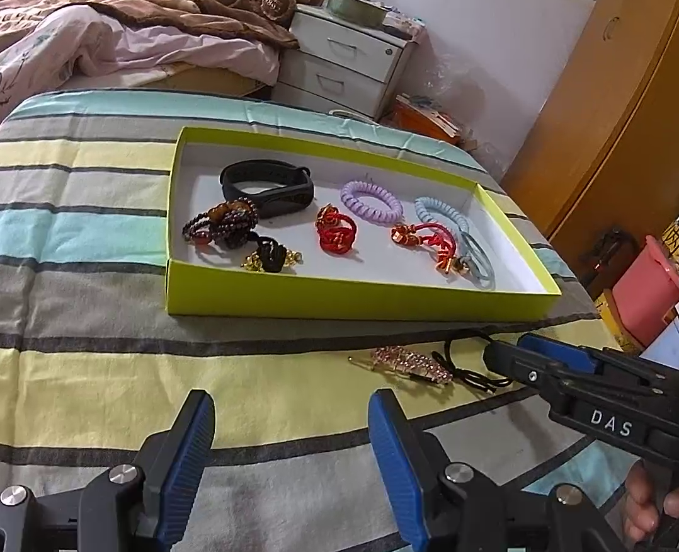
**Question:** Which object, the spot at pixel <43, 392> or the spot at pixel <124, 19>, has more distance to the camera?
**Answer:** the spot at pixel <124, 19>

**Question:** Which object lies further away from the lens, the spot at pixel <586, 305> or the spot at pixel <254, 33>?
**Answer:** the spot at pixel <254, 33>

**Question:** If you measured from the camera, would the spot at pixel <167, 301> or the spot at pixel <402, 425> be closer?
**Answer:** the spot at pixel <402, 425>

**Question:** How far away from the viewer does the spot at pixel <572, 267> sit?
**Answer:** 98.8 cm

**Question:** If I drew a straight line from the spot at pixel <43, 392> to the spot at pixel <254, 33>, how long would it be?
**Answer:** 122.3 cm

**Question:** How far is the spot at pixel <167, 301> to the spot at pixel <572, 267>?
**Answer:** 112.5 cm

